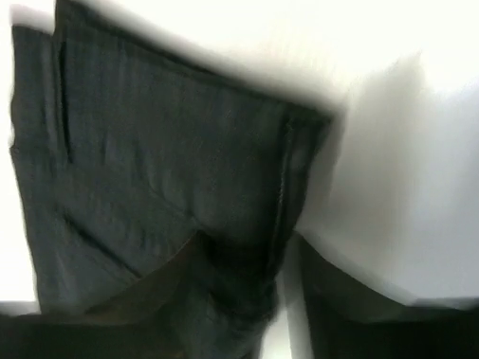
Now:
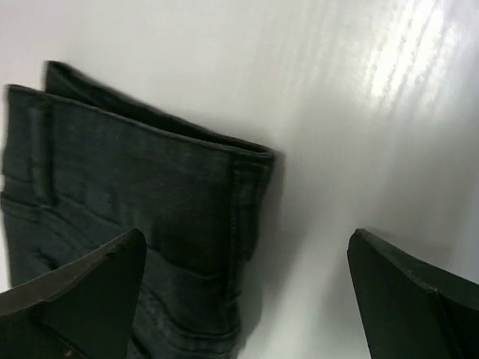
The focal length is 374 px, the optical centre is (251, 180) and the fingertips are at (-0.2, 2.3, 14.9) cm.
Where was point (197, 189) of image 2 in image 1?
[241, 149]
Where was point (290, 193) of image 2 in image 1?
[345, 160]
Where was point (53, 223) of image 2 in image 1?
[70, 179]
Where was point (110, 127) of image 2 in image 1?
[136, 64]
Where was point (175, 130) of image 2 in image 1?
[215, 76]
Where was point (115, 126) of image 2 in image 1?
[142, 64]
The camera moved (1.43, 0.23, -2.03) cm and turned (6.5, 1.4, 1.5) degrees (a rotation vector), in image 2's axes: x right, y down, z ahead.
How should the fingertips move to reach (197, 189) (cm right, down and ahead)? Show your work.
Match in image 1: (241, 149)
Lens distortion: small
Without the rotation = (241, 149) rotated by (-6.5, -1.4, -1.5) degrees = (232, 192)
Shift in x = 232 - 197 = 35 px
Pixels from centre = 232 - 251 = -19 px
Depth = (focal length · move right - pixels from centre · move ahead) / shift = (374 · 1.43 - (-19) · (-2.03)) / 35 = (534.82 - 38.57) / 35 = 496.25 / 35 = 14.2 cm
Right of the camera = (x - centre x) · depth / focal length = (197 - 251) · 14.2 / 374 = -2.1 cm
Down from the camera = (y - centre y) · depth / focal length = (189 - 180) · 14.2 / 374 = 0.3 cm
Offset = (right, down, depth) - fingertips = (-2.1, 0.3, 14.2) - (-0.2, 2.3, 14.9) = (-1.9, -2.0, -0.7) cm
Between the fingers? no
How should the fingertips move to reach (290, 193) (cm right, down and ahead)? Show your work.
Match in image 1: (345, 160)
Lens distortion: small
Without the rotation = (345, 160) rotated by (-6.5, -1.4, -1.5) degrees = (335, 200)
Shift in x = 335 - 290 = 45 px
Pixels from centre = 335 - 251 = 84 px
Depth = (focal length · move right - pixels from centre · move ahead) / shift = (374 · 1.43 - 84 · (-2.03)) / 45 = (534.82 - (-170.52)) / 45 = 705.34 / 45 = 15.7 cm
Right of the camera = (x - centre x) · depth / focal length = (290 - 251) · 15.7 / 374 = 1.6 cm
Down from the camera = (y - centre y) · depth / focal length = (193 - 180) · 15.7 / 374 = 0.5 cm
Offset = (right, down, depth) - fingertips = (1.6, 0.5, 15.7) - (-0.2, 2.3, 14.9) = (1.8, -1.8, 0.8) cm
Between the fingers? no
